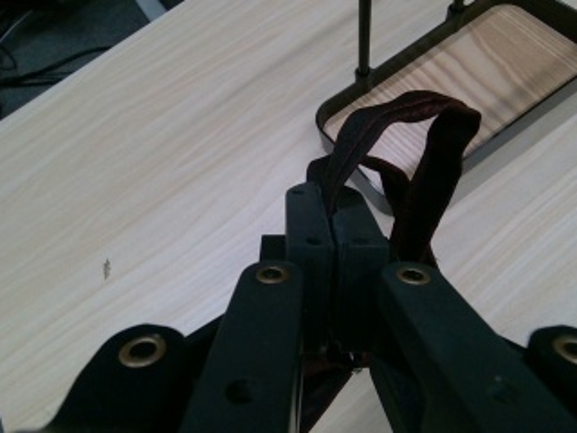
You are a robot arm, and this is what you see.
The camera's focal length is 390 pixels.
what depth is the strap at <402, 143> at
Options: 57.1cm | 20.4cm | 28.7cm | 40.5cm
28.7cm
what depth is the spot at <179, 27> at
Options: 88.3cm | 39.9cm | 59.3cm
39.9cm
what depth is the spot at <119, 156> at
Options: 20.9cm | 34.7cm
34.7cm
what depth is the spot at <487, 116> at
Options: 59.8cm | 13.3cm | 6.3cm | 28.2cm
28.2cm
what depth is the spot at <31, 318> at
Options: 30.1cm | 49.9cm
30.1cm
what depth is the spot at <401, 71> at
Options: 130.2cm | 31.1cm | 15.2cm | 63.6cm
31.1cm
